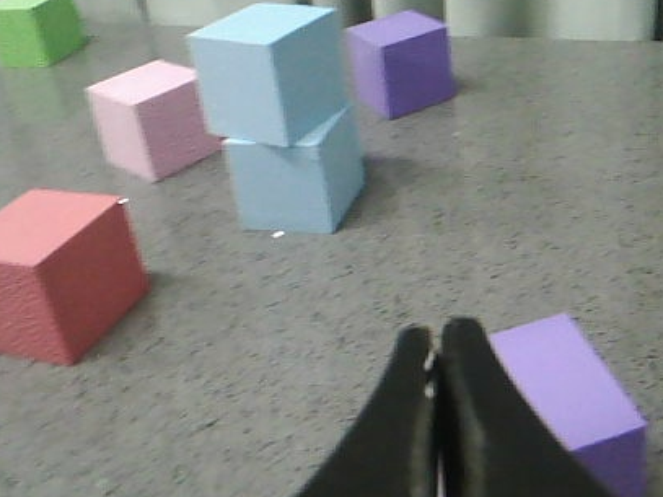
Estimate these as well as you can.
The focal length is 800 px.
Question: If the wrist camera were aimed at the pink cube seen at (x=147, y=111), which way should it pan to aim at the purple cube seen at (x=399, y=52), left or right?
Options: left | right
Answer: right

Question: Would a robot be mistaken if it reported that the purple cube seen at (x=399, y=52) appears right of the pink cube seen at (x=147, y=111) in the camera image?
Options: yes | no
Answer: no

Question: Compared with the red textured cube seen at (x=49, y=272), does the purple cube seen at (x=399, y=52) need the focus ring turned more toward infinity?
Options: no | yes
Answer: yes

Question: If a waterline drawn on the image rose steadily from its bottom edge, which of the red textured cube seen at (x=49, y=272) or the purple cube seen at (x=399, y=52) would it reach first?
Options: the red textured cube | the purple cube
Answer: the red textured cube

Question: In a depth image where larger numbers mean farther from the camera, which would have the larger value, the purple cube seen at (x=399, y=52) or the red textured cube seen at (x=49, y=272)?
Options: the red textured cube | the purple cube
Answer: the purple cube

